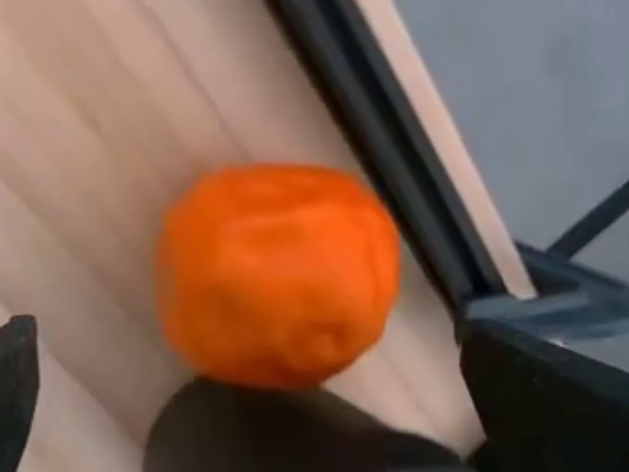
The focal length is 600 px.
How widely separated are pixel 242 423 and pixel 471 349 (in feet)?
0.305

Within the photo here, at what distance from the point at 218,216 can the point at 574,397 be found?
10.4 centimetres

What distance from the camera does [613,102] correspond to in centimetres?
153.3

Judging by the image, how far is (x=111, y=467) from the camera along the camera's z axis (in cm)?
22.3

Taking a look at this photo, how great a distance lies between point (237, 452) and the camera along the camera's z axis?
0.559 feet

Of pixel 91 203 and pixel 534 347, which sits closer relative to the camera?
pixel 534 347

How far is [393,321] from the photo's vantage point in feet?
0.881

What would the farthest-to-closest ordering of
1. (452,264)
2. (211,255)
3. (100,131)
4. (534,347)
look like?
(452,264) > (100,131) > (211,255) > (534,347)

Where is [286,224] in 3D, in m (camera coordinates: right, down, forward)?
(-0.008, -0.003, 0.165)

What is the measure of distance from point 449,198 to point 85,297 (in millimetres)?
140

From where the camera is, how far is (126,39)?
18.8 cm

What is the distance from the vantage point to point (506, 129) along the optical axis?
4.604 feet

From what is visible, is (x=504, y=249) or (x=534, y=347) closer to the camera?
(x=534, y=347)

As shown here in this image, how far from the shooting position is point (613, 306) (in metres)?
0.269

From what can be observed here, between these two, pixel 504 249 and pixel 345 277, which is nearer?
pixel 345 277

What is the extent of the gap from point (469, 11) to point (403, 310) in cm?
115.3

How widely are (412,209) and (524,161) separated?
1.300 meters

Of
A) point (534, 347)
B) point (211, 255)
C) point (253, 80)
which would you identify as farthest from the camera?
point (253, 80)

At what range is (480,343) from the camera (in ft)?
0.360

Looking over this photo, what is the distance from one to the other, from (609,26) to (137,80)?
4.968 feet

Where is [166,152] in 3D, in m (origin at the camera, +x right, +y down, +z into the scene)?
(-0.051, -0.029, 0.203)

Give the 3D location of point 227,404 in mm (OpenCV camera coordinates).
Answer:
(-29, 57, 199)

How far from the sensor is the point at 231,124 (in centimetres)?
21.2
